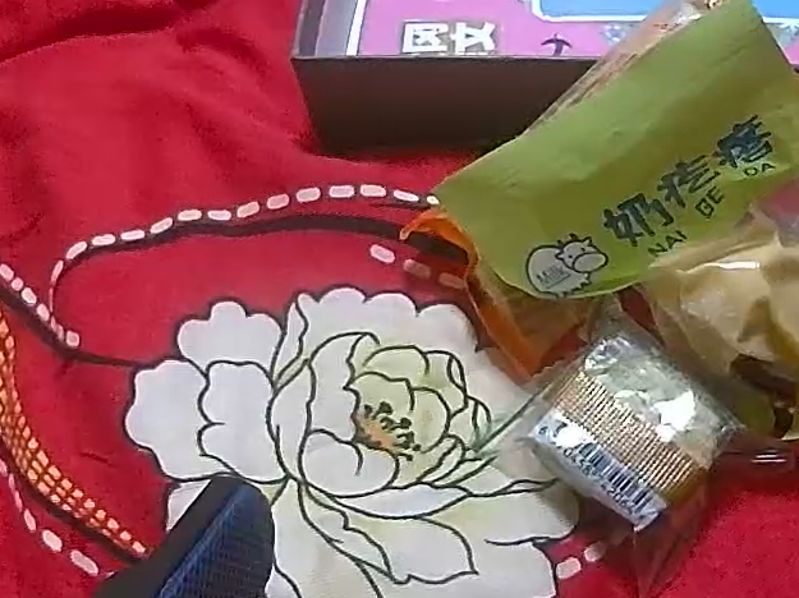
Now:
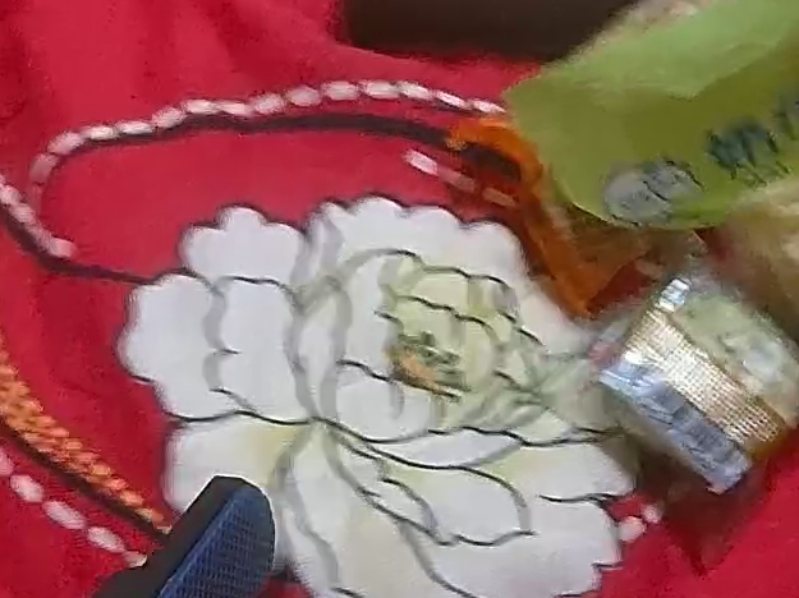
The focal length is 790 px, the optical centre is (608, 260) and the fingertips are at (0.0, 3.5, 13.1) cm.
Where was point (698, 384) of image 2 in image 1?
[613, 435]
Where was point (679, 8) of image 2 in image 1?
[587, 97]
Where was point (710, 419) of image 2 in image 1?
[626, 465]
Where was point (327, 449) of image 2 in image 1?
[299, 503]
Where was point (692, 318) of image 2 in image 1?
[610, 377]
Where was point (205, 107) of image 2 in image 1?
[193, 216]
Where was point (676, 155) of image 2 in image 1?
[580, 231]
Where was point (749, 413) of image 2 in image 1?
[664, 458]
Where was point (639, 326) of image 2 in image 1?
[563, 386]
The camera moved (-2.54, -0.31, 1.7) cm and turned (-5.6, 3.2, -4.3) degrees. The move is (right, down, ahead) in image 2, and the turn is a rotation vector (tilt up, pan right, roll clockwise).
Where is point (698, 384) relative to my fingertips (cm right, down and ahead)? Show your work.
In image 1: (613, 435)
Lens distortion: small
Corrected for the turn = (613, 435) rotated by (5.6, -3.2, 4.3) degrees = (559, 354)
Parallax in x = 559 − 698 = -139 px
Pixels from centre = 559 − 608 = -49 px
Depth = (focal length × move right − pixels from centre × move ahead) ÷ parallax = (790 × (-2.54) − (-49) × 1.7) ÷ (-139) = (-2006.6 − (-83.3)) ÷ (-139) = -1923.3 ÷ (-139) = 13.8 cm
Right of the camera = (x − centre x) × depth ÷ focal length = (698 − 608) × 13.8 ÷ 790 = 1.6 cm
Down from the camera = (y − centre y) × depth ÷ focal length = (384 − 260) × 13.8 ÷ 790 = 2.2 cm
Offset = (right, down, depth) − fingertips = (1.6, 2.2, 13.8) − (0.0, 3.5, 13.1) = (1.6, -1.3, 0.7) cm
Between the fingers? maybe
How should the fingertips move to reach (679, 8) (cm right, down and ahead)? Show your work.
In image 1: (587, 97)
Lens distortion: small
Corrected for the turn = (587, 97) rotated by (5.6, -3.2, 4.3) degrees = (557, 11)
Parallax in x = 557 − 679 = -122 px
Pixels from centre = 557 − 608 = -51 px
Depth = (focal length × move right − pixels from centre × move ahead) ÷ parallax = (790 × (-2.54) − (-51) × 1.7) ÷ (-122) = (-2006.6 − (-86.7)) ÷ (-122) = -1919.9 ÷ (-122) = 15.7 cm
Right of the camera ≈ 1.5 cm
Down from the camera ≈ -5.2 cm
Offset = (right, down, depth) − fingertips = (1.5, -5.2, 15.7) − (0.0, 3.5, 13.1) = (1.5, -8.7, 2.6) cm
Between the fingers? no
